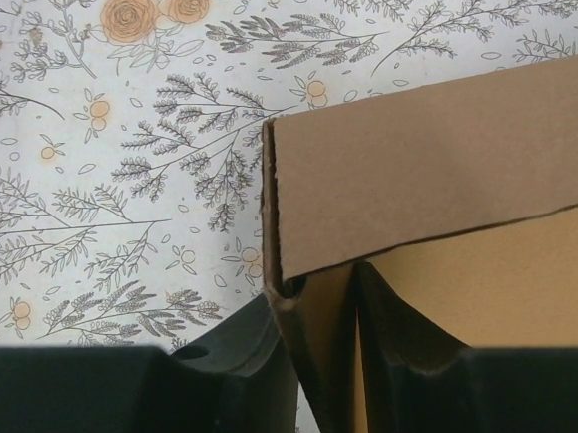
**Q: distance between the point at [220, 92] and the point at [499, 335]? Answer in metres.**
0.209 metres

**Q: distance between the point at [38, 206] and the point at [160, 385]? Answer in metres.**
0.284 metres

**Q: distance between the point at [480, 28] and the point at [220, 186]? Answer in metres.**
0.183 metres

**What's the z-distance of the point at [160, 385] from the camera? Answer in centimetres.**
3.9 centimetres

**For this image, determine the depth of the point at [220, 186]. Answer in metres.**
0.262 metres

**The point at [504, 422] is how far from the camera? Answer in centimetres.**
3.1 centimetres

